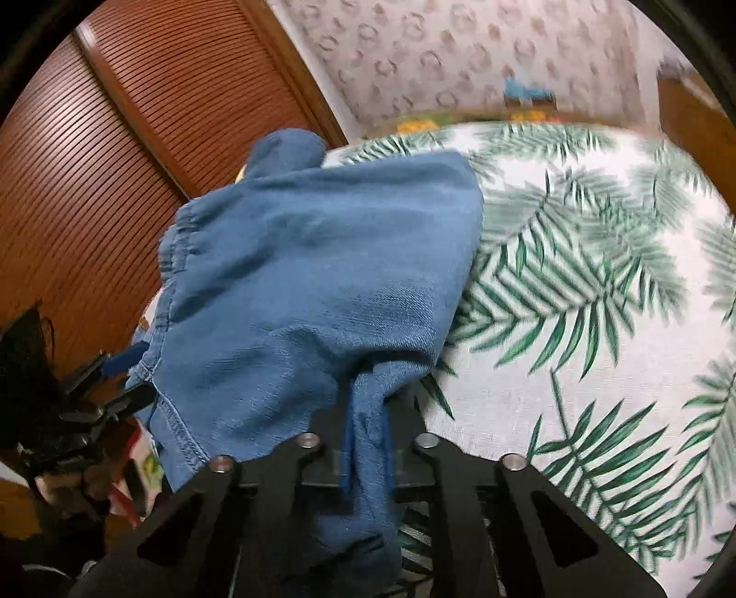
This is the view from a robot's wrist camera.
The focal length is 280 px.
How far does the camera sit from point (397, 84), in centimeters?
about 138.7 centimeters
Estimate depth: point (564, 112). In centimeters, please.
about 71.7 centimeters
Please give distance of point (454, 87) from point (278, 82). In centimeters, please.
about 110.8 centimeters
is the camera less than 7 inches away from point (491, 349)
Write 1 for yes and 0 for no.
1
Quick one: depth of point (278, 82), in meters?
about 0.787 meters
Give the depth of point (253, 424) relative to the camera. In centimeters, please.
about 11.5 centimeters
